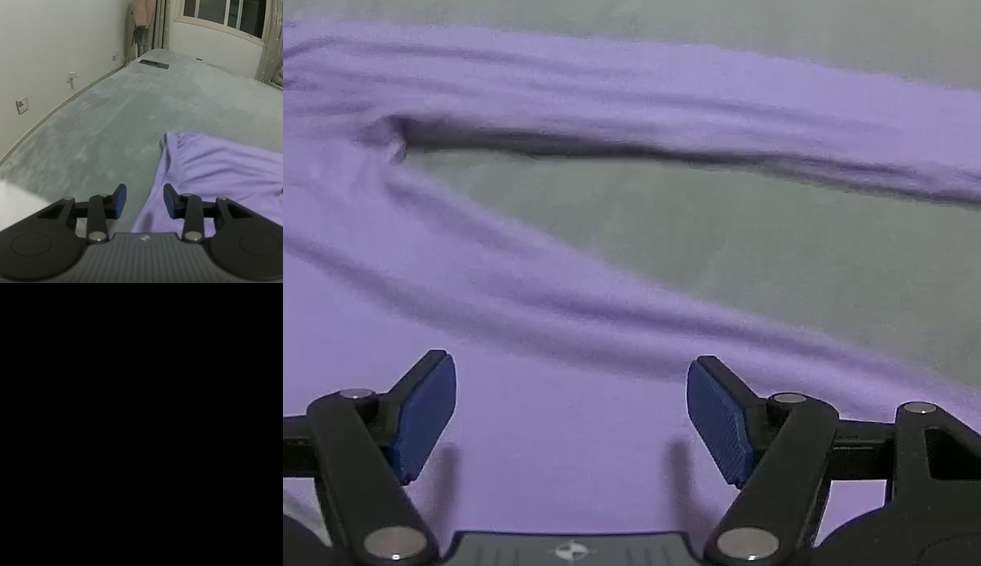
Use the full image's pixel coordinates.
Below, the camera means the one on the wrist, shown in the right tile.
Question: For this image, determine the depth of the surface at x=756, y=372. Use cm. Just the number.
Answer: 20.1

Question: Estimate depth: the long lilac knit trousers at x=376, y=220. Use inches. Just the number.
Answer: 9.8

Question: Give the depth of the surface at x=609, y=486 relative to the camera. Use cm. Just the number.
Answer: 17.5

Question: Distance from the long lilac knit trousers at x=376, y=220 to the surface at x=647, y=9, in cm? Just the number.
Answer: 25.4

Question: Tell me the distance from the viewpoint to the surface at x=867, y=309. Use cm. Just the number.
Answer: 22.0

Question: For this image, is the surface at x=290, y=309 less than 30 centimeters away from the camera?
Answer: Yes

